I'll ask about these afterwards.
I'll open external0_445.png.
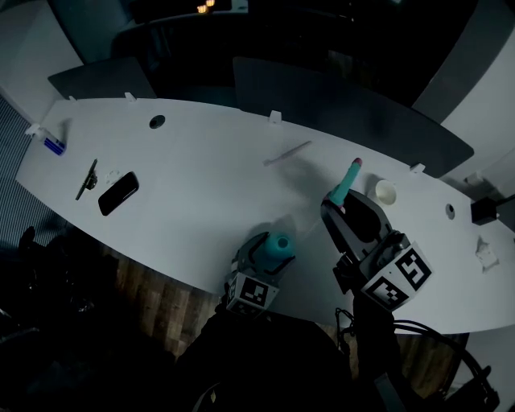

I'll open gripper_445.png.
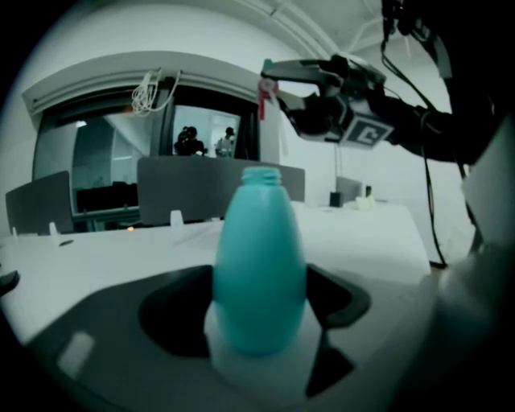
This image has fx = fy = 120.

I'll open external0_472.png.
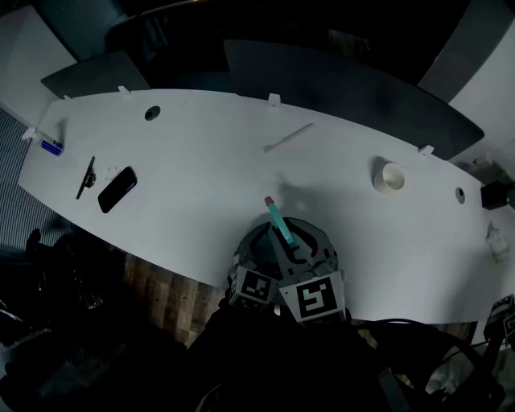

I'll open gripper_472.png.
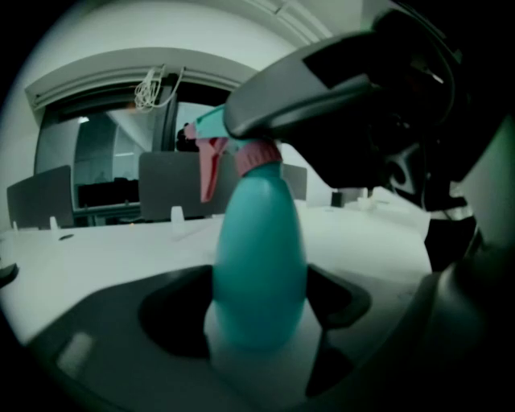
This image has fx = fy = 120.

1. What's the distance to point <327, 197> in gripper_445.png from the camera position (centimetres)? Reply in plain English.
128.3 cm, roughly.
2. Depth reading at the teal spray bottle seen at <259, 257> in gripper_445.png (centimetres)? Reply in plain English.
The depth is 6.0 cm.
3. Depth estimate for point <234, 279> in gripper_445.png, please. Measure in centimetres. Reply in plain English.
Somewhere near 6.0 cm.
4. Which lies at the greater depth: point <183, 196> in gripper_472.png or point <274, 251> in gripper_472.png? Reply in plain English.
It's point <183, 196> in gripper_472.png.
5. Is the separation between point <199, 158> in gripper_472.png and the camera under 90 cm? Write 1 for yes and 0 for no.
1
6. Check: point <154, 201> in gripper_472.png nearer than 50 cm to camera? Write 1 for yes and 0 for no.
1
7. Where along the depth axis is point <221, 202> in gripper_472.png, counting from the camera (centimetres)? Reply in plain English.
Maybe 46.3 cm.
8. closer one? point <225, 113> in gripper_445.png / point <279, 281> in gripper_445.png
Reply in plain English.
It looks like point <279, 281> in gripper_445.png is nearer.
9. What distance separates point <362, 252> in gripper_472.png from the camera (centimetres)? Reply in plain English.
That's 20.4 cm.
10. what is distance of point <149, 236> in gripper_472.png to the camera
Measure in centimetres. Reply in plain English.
About 25.8 cm from the camera.
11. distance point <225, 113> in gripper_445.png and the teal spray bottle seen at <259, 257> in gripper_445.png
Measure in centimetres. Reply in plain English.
~132.8 cm
